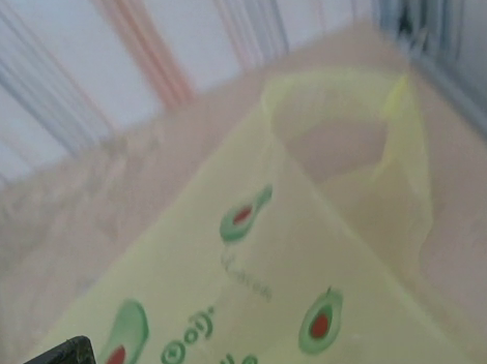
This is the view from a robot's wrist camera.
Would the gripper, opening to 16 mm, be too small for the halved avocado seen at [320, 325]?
Yes.
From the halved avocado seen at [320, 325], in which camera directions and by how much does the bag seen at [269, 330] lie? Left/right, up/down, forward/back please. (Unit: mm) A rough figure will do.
37 mm left, 4 mm down, 0 mm back.
